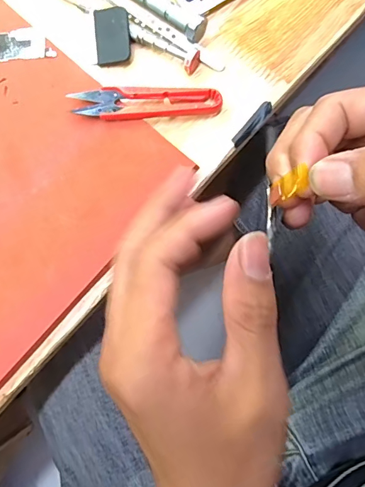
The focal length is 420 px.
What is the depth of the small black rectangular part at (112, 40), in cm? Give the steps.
Edges: (110, 7), (115, 65)
True span: about 4.2 cm
Span in the image = sqrt((115 - 110)^2 + (65 - 7)^2) = 58 px
Depth = focal length * true span / span in the image = 420 * 4.2 / 58 = 30.4 cm
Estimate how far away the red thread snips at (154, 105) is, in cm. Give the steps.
Edges: (68, 97), (222, 97)
True span: about 10.6 cm
Span in the image = 222 - 68 = 154 px
Depth = focal length * true span / span in the image = 420 * 10.6 / 154 = 28.9 cm
